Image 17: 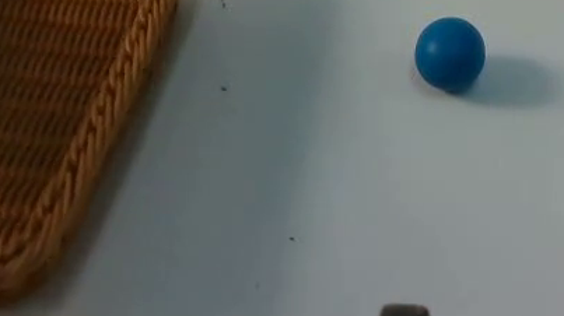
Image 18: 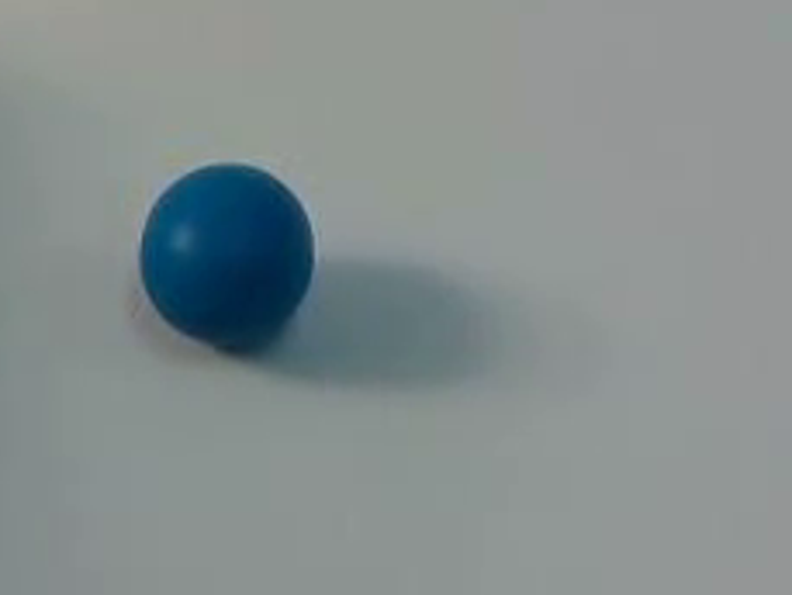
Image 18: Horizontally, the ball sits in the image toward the left.
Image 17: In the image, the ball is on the right.
